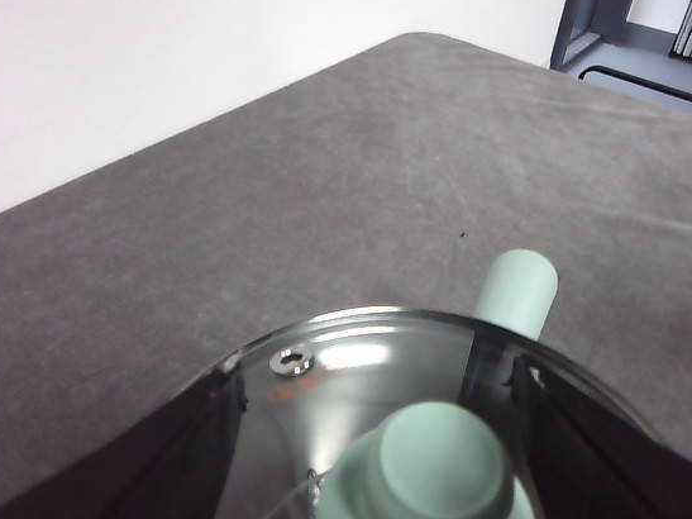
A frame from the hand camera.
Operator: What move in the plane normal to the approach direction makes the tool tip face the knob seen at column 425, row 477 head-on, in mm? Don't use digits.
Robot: Right eight millimetres, then down twelve millimetres
